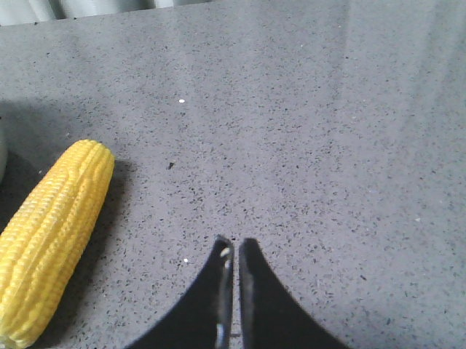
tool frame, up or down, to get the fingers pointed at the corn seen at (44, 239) down
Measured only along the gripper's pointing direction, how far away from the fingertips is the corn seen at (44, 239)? 0.096 metres
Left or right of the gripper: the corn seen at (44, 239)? left
